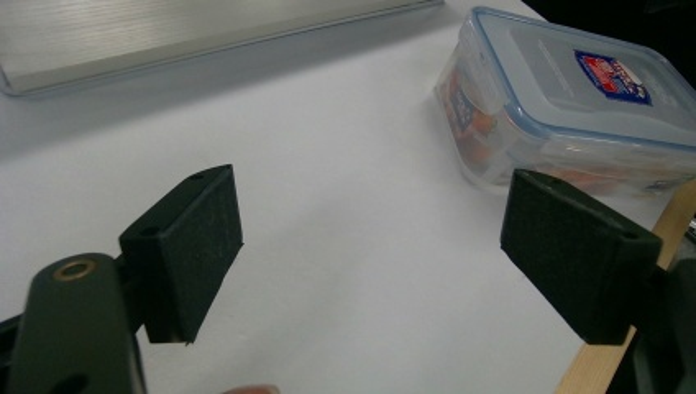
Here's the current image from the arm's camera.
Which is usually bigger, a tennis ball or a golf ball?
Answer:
A tennis ball is usually bigger than a golf ball.
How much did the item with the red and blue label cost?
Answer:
I can't tell its price from the photo.
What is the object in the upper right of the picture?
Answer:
A clear plastic container with a lid
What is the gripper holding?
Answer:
Nothing
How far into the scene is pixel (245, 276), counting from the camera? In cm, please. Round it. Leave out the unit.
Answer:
18
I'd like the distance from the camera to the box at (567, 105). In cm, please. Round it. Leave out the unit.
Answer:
21
